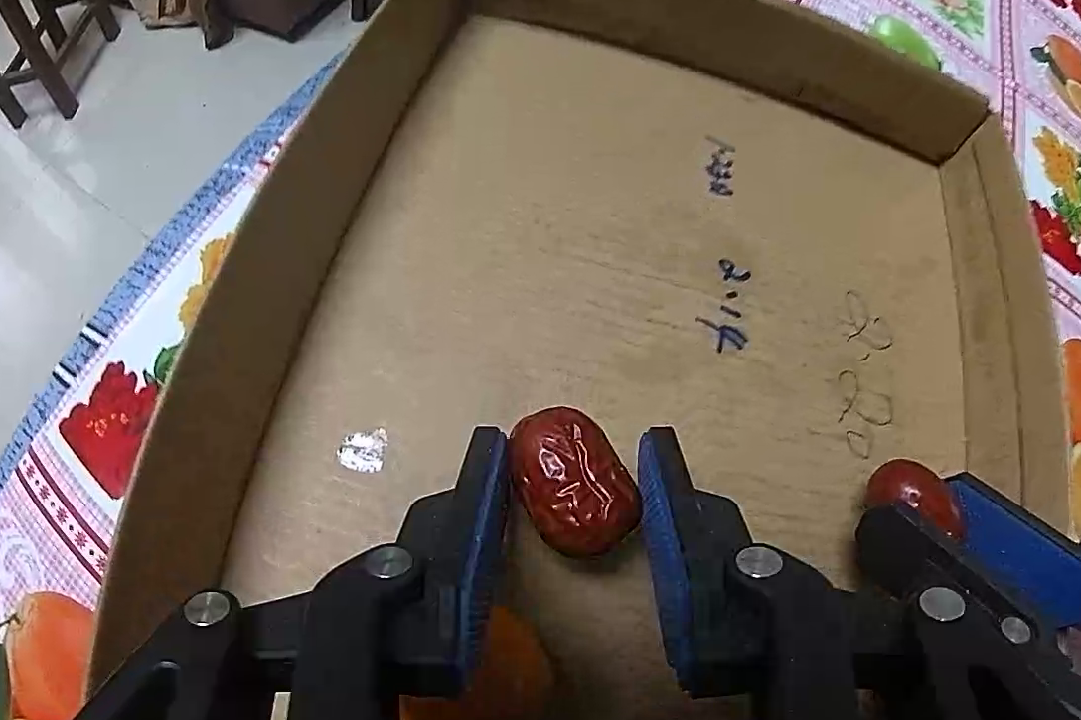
[INFO] estimated 3D distance, the red date near 573,497 to the cardboard tray near 700,193: 10.3 centimeters
[INFO] the red date near 573,497 - width: 2.1 centimeters
[INFO] the red date near 573,497 overall length: 3.2 centimeters
[INFO] sensor-to-red date near 573,497 distance: 11.0 centimeters
